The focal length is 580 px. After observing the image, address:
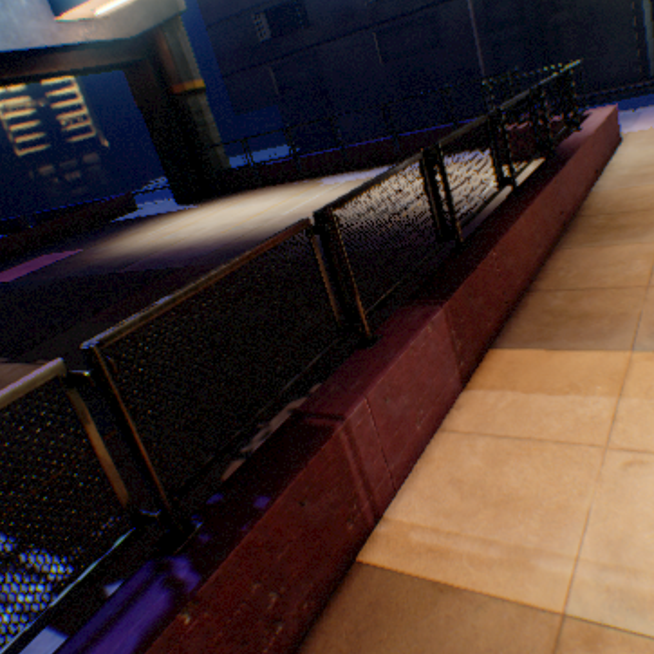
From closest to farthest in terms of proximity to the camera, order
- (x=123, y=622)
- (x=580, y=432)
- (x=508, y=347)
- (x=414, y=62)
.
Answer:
(x=123, y=622) → (x=580, y=432) → (x=508, y=347) → (x=414, y=62)

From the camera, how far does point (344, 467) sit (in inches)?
166

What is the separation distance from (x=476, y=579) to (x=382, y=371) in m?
1.61

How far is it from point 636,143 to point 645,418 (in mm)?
10984

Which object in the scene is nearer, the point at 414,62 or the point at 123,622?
the point at 123,622

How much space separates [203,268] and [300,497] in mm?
10859

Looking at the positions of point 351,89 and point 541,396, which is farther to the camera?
point 351,89

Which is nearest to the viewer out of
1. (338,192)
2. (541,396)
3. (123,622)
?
(123,622)

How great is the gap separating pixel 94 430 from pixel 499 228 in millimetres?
5401

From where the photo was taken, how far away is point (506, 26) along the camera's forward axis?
27.1 meters

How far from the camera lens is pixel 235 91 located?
36200 mm

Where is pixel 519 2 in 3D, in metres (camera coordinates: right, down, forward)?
(9.63, -16.21, 26.79)

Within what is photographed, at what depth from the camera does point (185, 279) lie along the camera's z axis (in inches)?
534

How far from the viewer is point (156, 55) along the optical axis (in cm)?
2398

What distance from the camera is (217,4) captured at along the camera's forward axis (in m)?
33.8

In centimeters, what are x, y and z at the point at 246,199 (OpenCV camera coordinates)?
(-309, -508, 2272)

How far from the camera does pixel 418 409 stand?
16.7ft

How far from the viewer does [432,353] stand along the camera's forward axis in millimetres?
5327

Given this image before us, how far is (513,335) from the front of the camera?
6.52 meters

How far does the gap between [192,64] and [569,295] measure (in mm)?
22530

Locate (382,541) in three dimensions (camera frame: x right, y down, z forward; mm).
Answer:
(425, 1553, 4394)

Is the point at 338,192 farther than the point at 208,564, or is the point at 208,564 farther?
the point at 338,192

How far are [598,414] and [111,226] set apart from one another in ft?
84.0
